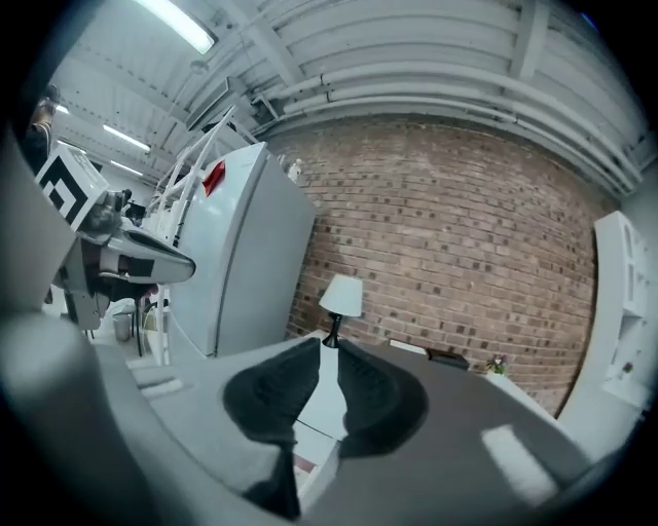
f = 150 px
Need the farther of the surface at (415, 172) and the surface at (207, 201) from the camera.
That would be the surface at (415, 172).

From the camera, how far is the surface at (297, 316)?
About 100.8 cm.

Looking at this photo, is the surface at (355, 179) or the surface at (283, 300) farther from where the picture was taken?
The farther one is the surface at (355, 179).

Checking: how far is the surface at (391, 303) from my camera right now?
The depth is 81.4 cm.

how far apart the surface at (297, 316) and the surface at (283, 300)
roughly 20.1 cm

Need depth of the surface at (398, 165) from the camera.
91.2 cm, roughly.

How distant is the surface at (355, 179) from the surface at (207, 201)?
The distance is about 91.0 cm.

